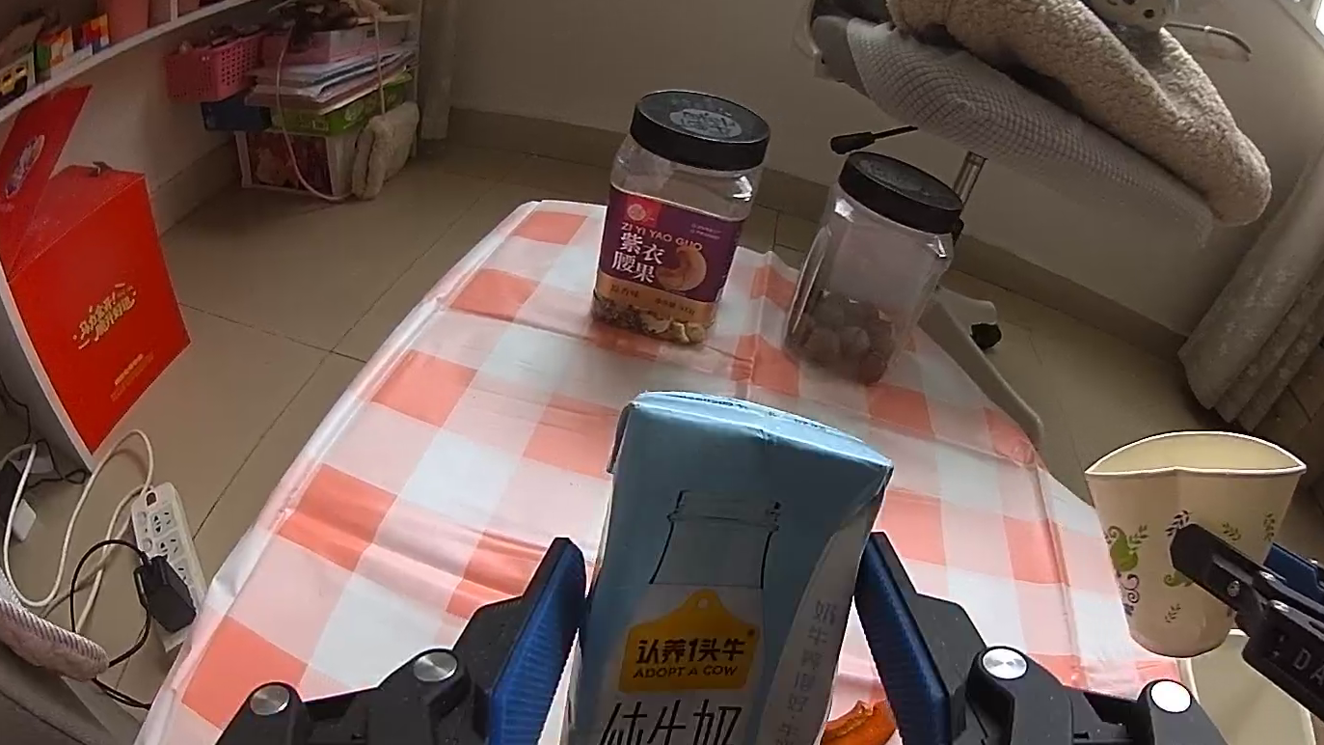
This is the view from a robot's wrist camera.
Is the purple label narrow enough to fit between gripper fingers opened all the way to 6.2 centimeters?
(1) No (2) Yes
Answer: 1
Which way in the image, up or down, should the robot move the carton seen at [740, 511] to put it at the purple label?
(1) up (2) down
Answer: 1
Is the purple label farther from or closer to the camera than the carton seen at [740, 511]? State which.
(1) farther (2) closer
Answer: 1
